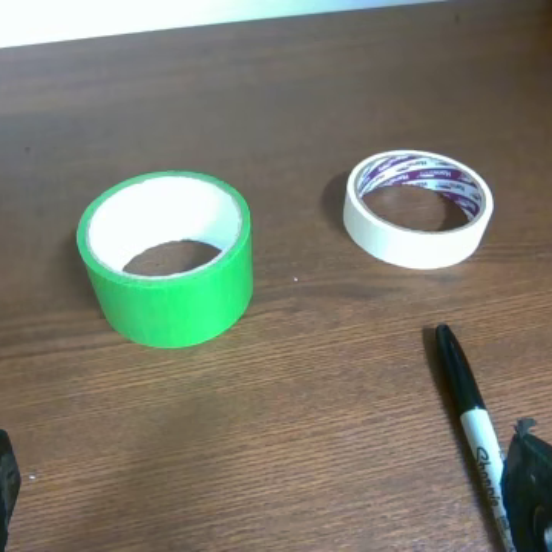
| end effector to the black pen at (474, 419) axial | 106 millimetres. |
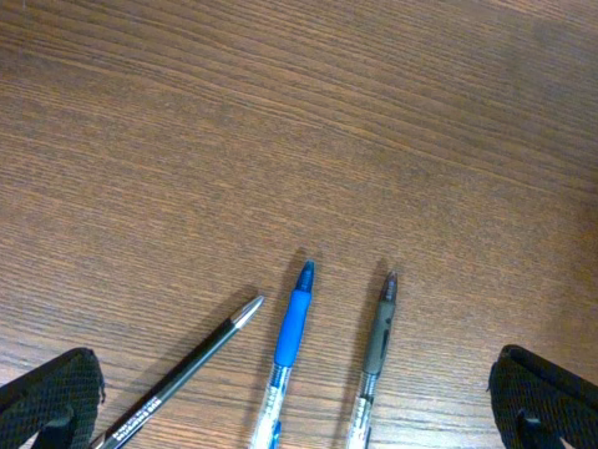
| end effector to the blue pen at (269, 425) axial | 77 millimetres. |
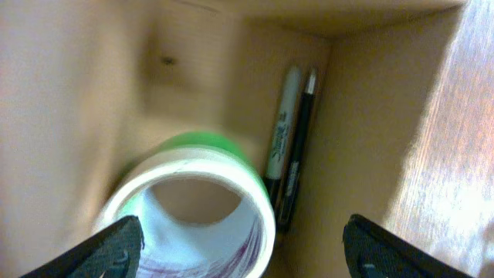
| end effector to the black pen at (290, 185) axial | 100 millimetres. |
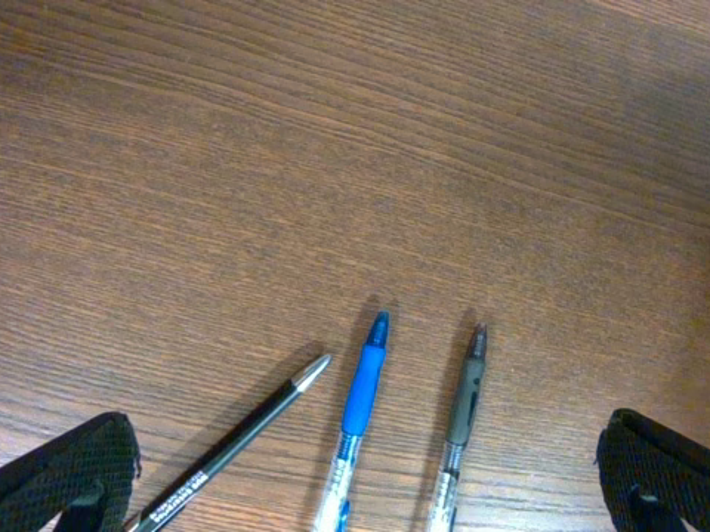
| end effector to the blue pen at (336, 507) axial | 76 millimetres. |
